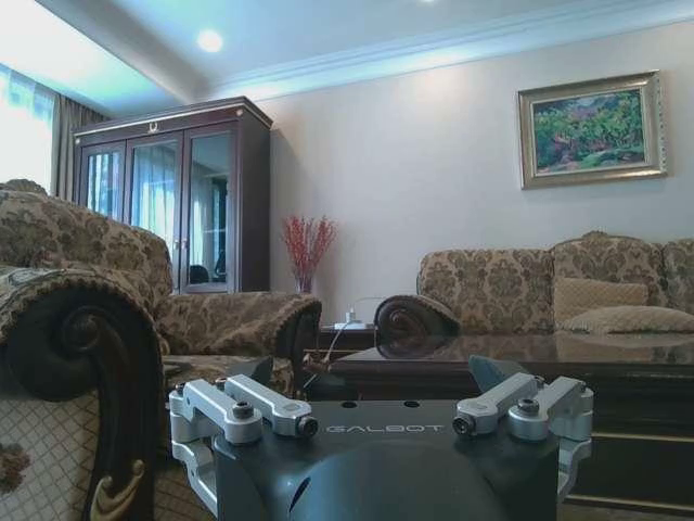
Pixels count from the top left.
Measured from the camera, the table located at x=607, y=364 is 59.8 cm away.
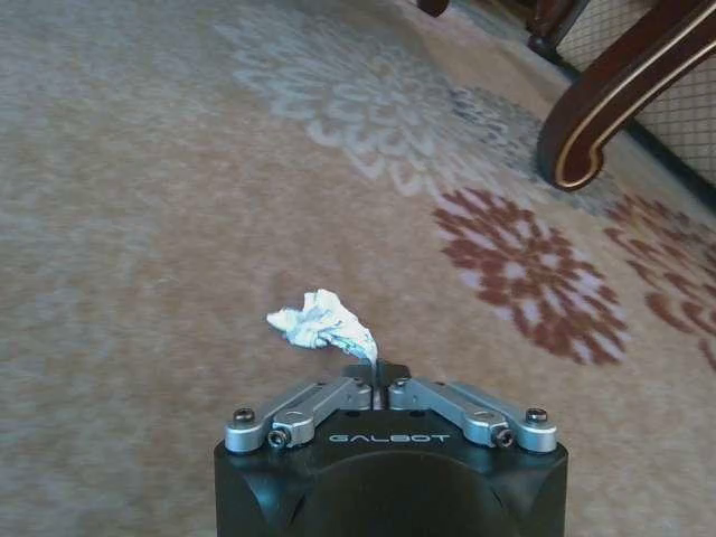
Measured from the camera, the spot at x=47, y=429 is 17.9 cm away.
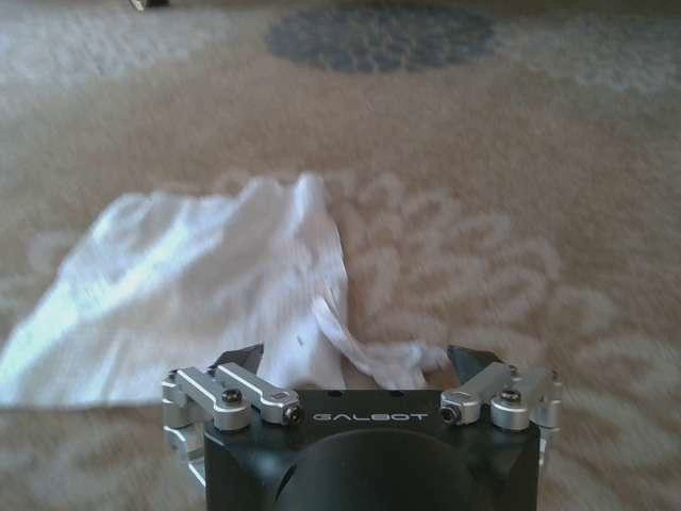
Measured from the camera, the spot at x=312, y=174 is 35.3 cm away.
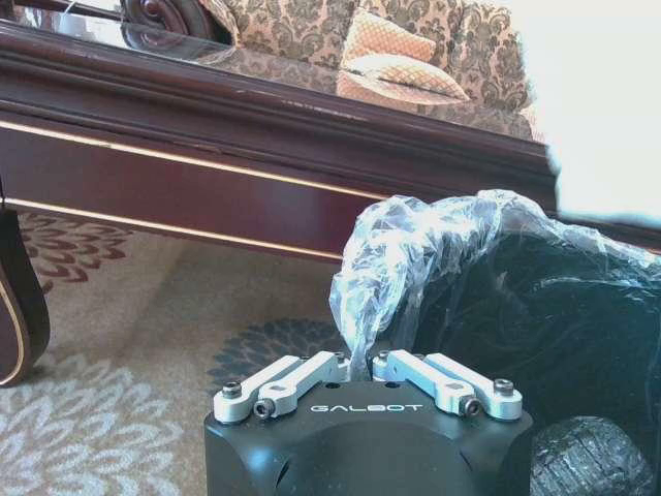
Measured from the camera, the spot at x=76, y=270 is 87.8 cm away.
